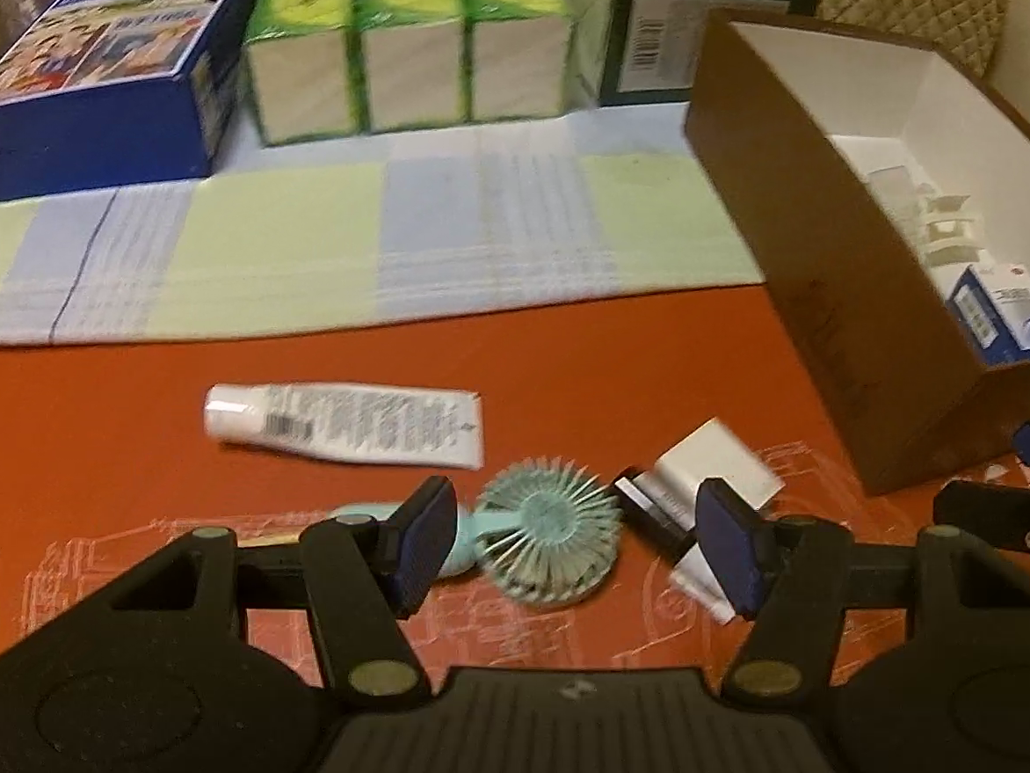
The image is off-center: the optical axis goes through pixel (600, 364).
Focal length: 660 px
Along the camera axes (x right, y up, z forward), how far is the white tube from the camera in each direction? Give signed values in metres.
(-0.125, -0.044, 0.303)
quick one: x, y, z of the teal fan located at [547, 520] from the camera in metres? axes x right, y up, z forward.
(-0.012, -0.078, 0.264)
